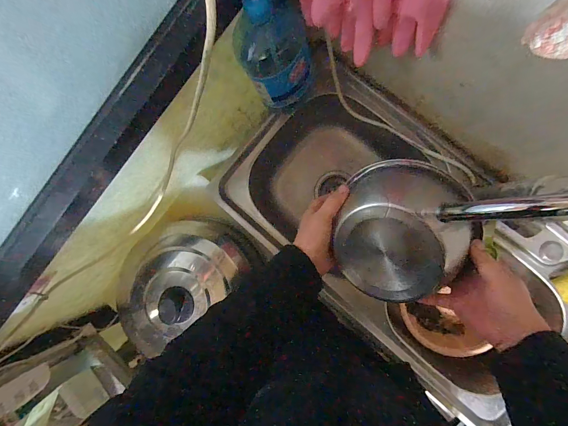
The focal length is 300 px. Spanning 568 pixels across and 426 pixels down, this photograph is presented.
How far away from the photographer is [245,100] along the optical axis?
67.8cm

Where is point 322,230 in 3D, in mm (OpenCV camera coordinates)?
(55, 25, 431)

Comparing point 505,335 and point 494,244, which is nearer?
point 505,335

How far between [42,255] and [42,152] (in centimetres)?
13.9

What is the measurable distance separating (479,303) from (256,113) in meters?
0.60

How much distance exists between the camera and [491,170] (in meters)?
0.52

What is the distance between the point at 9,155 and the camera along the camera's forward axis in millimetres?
330

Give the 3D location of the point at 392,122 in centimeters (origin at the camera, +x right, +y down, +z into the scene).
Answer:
(21.4, -17.9, 59.2)

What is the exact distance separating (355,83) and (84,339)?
2.534ft

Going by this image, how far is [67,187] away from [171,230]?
10.91 inches

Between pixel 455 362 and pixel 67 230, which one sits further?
pixel 455 362

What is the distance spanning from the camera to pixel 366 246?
15.81 inches

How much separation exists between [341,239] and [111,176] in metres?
0.32

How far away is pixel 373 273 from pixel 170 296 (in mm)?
387

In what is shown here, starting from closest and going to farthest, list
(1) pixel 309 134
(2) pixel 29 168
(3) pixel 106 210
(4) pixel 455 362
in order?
1. (2) pixel 29 168
2. (3) pixel 106 210
3. (4) pixel 455 362
4. (1) pixel 309 134

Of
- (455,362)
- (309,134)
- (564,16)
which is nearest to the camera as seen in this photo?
(564,16)

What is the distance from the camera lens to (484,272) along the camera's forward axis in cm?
38.6

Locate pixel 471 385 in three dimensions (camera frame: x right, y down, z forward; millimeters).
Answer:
(359, 331, 574)

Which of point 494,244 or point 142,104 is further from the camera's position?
point 494,244

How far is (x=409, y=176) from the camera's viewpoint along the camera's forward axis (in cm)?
43.5

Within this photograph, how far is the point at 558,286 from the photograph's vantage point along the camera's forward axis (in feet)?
1.80

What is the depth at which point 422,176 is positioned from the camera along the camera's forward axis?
42.7 cm

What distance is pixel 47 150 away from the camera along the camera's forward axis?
357 millimetres
